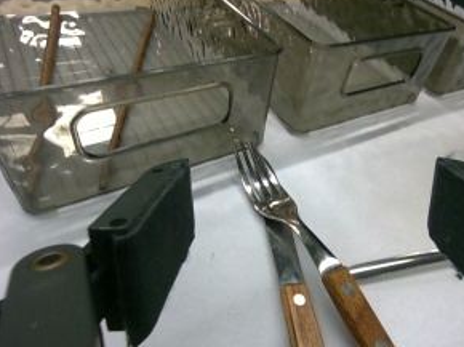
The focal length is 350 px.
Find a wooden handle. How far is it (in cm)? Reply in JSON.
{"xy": [344, 291], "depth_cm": 16.1}
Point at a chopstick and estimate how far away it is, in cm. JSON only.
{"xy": [146, 32], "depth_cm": 33.4}
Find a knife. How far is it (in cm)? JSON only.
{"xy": [295, 296], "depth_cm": 16.7}
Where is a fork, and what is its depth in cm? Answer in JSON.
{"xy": [271, 200], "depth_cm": 21.5}
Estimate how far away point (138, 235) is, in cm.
6.6
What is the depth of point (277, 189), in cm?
22.4
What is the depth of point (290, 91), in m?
0.257
